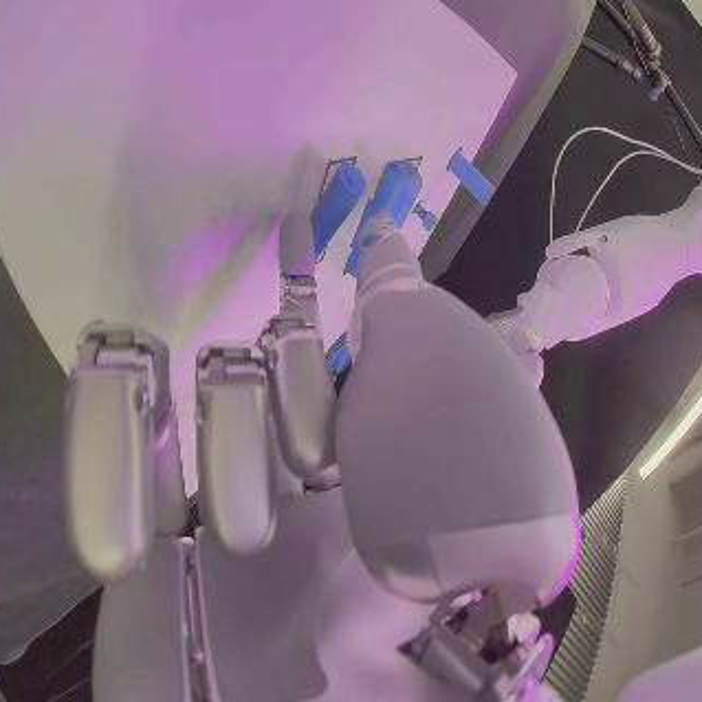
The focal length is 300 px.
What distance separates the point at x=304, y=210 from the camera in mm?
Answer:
134 millimetres
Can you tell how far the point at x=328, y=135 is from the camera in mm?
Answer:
112 millimetres
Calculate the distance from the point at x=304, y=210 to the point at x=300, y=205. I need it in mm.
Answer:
4 millimetres
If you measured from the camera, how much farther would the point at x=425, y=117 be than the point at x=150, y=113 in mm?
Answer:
102 millimetres
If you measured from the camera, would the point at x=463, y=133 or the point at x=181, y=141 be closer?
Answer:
The point at x=181, y=141
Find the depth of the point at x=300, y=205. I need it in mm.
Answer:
131 millimetres
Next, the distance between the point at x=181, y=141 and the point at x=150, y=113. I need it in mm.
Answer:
13 millimetres
